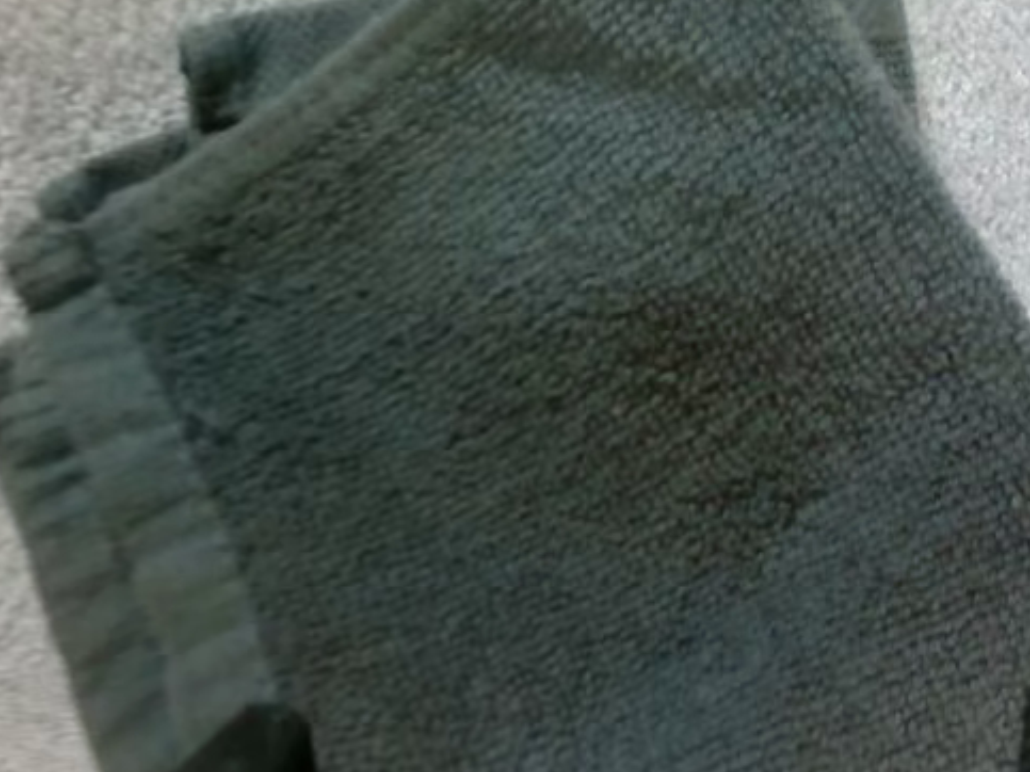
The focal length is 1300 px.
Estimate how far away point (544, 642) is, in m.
0.19
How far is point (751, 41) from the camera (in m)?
0.17
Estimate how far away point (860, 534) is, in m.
0.18
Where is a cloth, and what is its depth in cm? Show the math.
Pixel: (574, 389)
Edges: (277, 690), (999, 281)
Apparent size = sqrt((999 - 277)^2 + (690 - 281)^2) = 830 px
Physical size ≈ 11.7 cm
Distance from the camera = focal length * physical size / apparent size = 1300 * 11.7 / 830 = 18.3 cm
